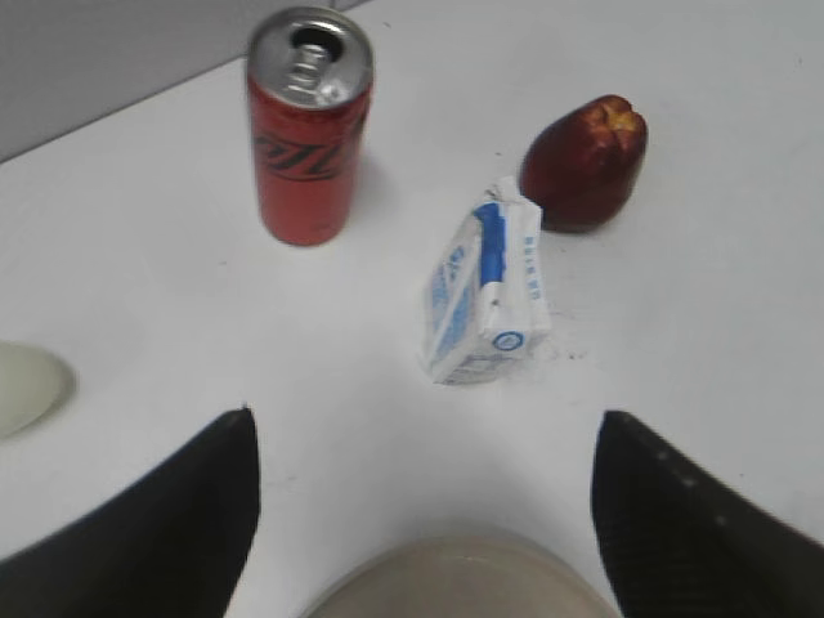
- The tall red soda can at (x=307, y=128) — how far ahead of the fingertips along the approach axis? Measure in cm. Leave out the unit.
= 18.7
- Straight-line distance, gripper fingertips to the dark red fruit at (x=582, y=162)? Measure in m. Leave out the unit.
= 0.294
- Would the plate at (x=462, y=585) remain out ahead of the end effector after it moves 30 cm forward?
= No
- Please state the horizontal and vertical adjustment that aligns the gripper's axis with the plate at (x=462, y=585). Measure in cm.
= right by 2.0, down by 17.5
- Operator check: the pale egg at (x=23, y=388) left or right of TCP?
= left
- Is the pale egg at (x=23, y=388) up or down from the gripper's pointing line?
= down
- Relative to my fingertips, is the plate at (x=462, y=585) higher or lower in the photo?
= Lower
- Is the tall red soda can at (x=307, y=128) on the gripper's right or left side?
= left
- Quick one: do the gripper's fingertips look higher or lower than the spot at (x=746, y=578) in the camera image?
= Higher
